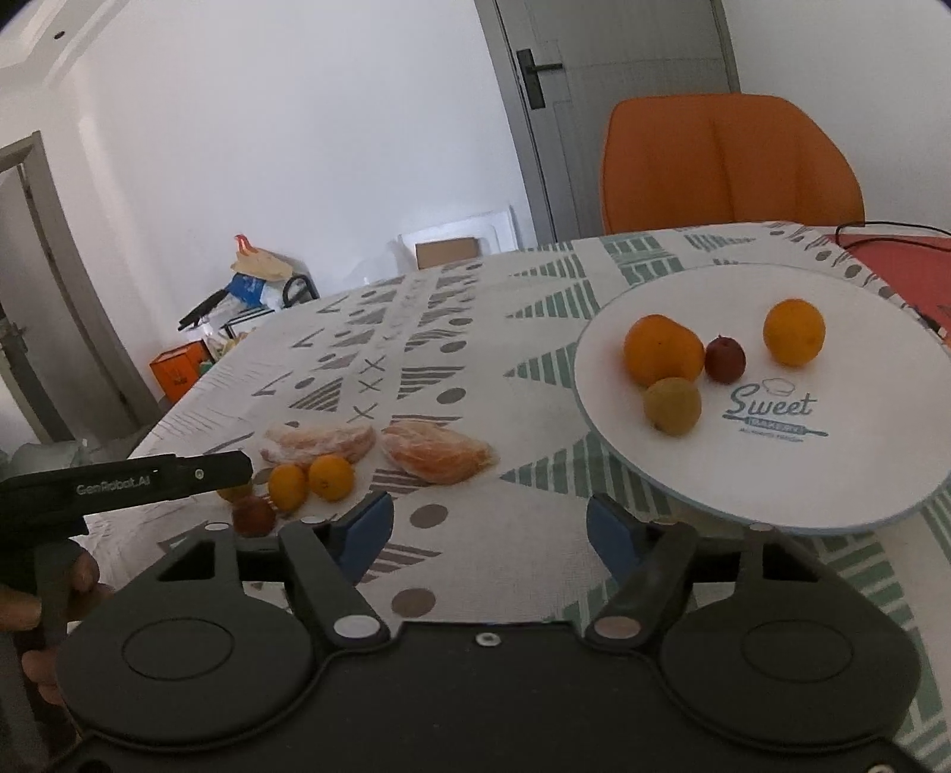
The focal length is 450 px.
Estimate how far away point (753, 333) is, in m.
0.231
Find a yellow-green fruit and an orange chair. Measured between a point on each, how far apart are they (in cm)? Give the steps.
Yellow-green fruit: pixel (673, 406), depth ≈ 18.8 cm
Orange chair: pixel (731, 160), depth ≈ 59.1 cm
Difference across the image ≈ 51.3 cm
Depth difference = 59.1 - 18.8 = 40.3 cm
Straight-line distance = √(difference across the image² + depth difference²) = √(51.3² + 40.3²) = 65.2 cm
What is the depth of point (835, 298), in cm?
20.5
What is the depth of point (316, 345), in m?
0.410
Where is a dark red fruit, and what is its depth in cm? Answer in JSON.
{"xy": [724, 358], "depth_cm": 21.0}
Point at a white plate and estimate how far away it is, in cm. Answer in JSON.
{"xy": [861, 475], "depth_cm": 13.6}
